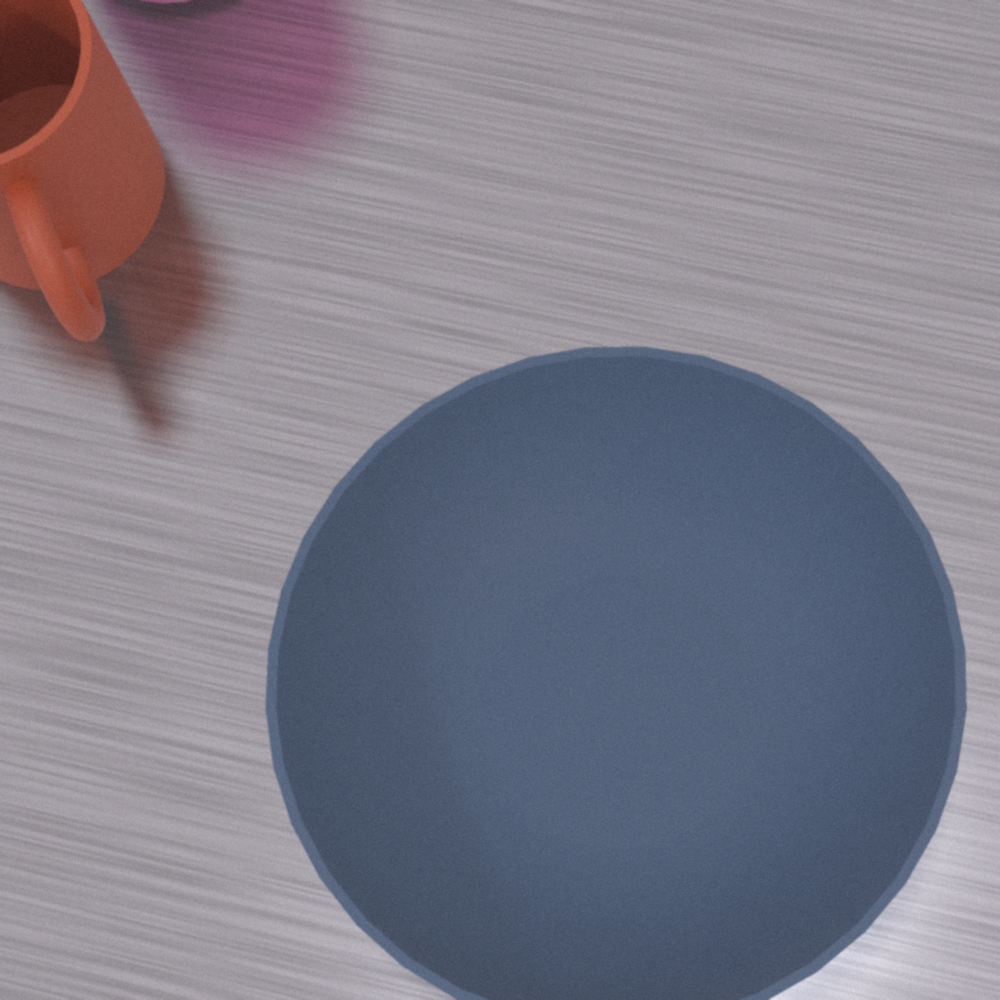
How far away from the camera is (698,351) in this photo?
82.2cm

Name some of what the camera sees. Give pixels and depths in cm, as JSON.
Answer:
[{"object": "mug", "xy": [70, 160], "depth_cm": 77.5}]

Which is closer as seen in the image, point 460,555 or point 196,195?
point 460,555

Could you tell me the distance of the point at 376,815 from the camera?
2.532 feet

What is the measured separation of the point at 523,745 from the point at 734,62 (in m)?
0.224

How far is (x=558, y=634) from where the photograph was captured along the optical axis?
2.621 ft

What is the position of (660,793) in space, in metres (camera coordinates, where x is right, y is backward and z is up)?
(0.046, -0.784, -0.084)

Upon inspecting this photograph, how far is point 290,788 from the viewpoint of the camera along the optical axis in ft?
2.459

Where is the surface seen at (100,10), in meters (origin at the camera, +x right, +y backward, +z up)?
(-0.128, -0.872, 0.156)

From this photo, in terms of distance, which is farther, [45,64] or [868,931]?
[45,64]

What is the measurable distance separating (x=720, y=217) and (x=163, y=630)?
0.210 metres

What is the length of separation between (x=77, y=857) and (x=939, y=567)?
0.865 ft

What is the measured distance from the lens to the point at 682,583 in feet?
2.623

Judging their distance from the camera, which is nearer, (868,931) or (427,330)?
(868,931)

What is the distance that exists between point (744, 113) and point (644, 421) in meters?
0.114

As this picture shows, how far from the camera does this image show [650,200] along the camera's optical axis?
2.745ft

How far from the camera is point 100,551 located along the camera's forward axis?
0.823 m

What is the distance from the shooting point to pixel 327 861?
0.745 m
